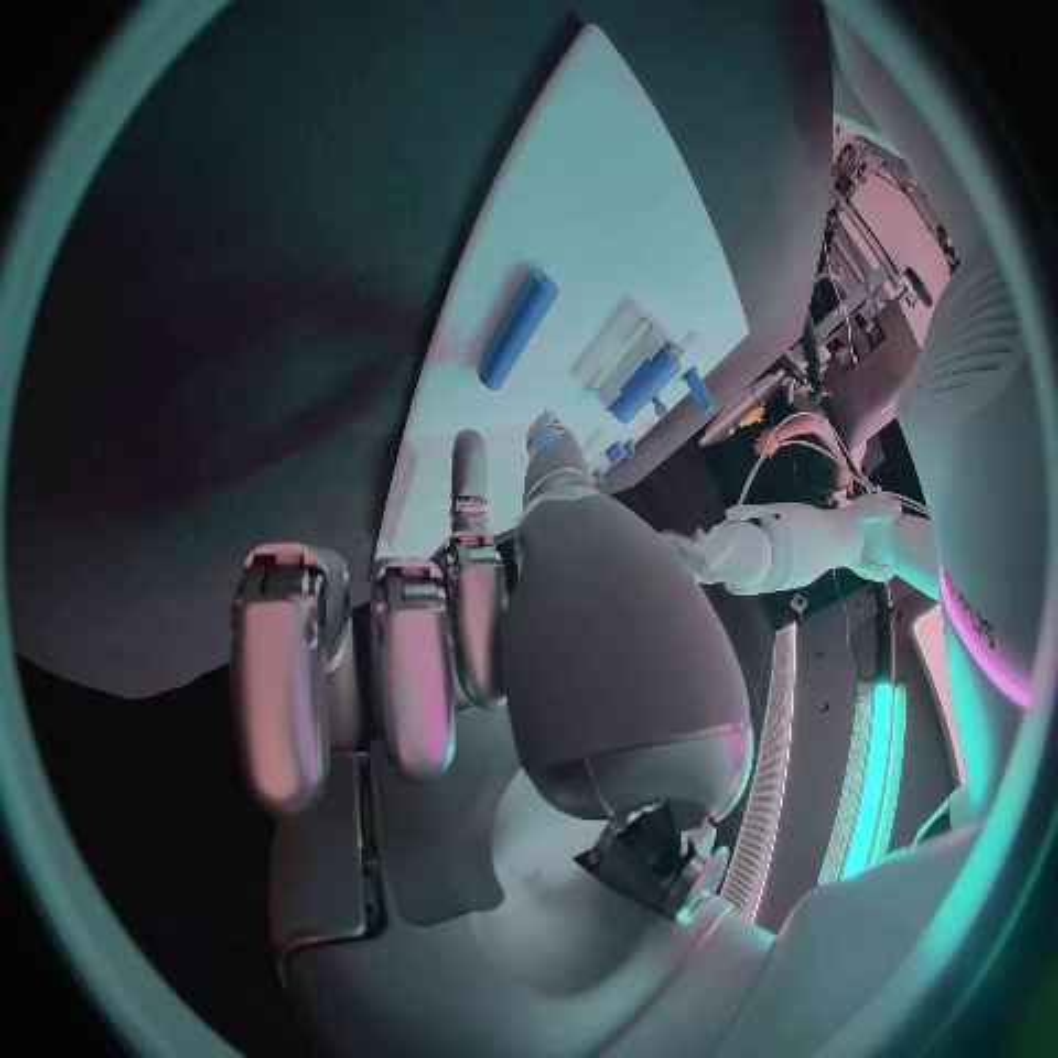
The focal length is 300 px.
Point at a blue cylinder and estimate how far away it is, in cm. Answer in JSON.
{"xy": [538, 292], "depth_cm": 10.5}
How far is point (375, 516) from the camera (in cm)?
21.4
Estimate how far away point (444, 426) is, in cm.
17.0
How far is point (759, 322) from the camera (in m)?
0.282
